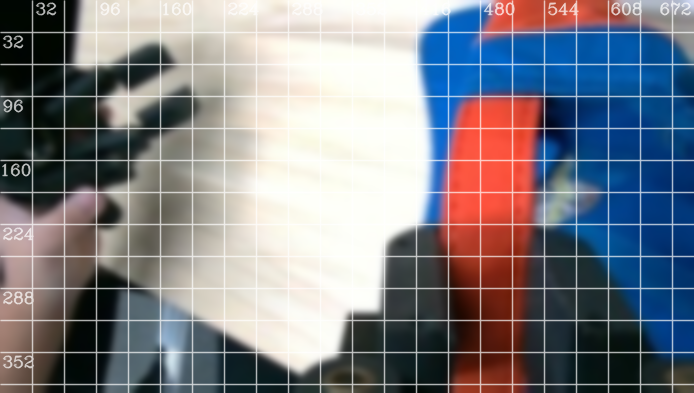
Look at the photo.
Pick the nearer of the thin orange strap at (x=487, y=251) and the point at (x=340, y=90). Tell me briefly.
Looks like the thin orange strap at (x=487, y=251).

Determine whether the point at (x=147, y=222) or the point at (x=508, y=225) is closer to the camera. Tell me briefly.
the point at (x=508, y=225)

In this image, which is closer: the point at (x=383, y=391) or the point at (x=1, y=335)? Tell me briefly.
Closer: the point at (x=383, y=391)

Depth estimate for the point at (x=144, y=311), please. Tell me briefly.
Estimated at 166 centimeters.

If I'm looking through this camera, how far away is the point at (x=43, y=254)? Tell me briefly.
The camera is 46 centimeters from the point at (x=43, y=254).

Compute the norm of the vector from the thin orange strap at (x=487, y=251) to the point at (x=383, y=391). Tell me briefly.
Looks like 5 centimeters.

